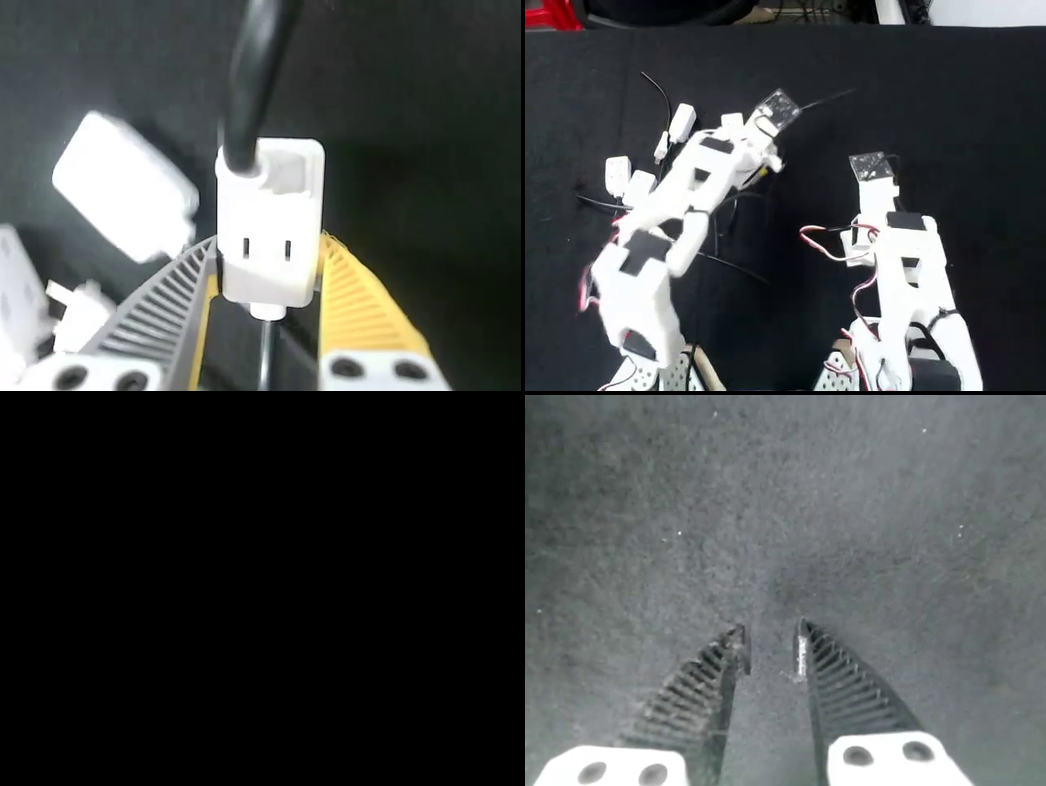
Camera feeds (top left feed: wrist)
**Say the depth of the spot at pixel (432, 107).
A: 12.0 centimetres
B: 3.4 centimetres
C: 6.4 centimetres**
A

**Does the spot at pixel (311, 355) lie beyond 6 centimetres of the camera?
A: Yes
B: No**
A

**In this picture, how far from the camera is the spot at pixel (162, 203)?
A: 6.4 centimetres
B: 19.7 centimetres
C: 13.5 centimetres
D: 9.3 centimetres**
C

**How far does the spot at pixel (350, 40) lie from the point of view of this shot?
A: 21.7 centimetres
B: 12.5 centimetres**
B

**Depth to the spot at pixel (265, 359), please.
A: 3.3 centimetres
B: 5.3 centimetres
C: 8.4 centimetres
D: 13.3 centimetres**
D

